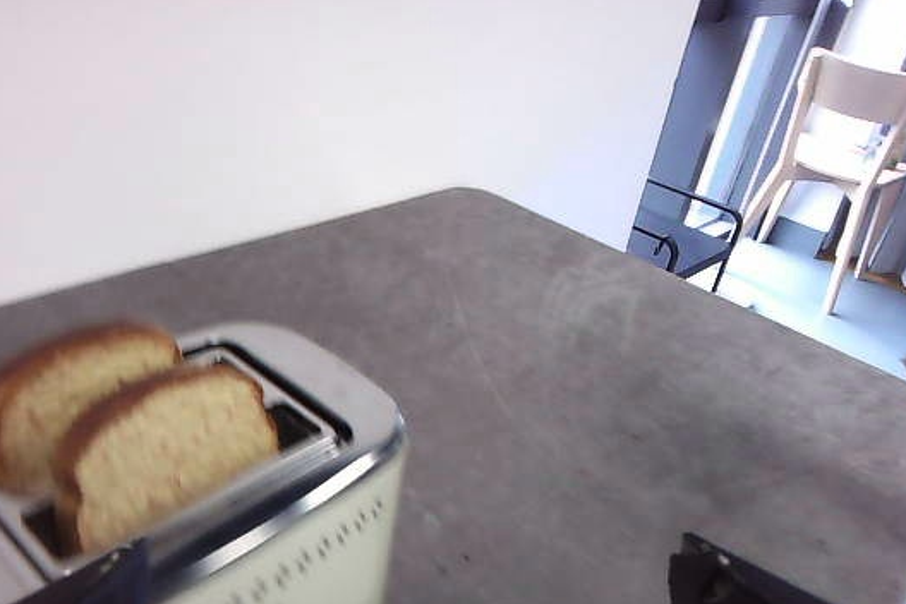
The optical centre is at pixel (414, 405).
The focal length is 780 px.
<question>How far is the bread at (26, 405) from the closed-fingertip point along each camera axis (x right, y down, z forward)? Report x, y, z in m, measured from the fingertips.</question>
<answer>[-0.175, -0.027, 0.220]</answer>
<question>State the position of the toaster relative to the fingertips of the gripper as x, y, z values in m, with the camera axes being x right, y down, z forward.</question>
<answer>[-0.066, 0.048, 0.225]</answer>
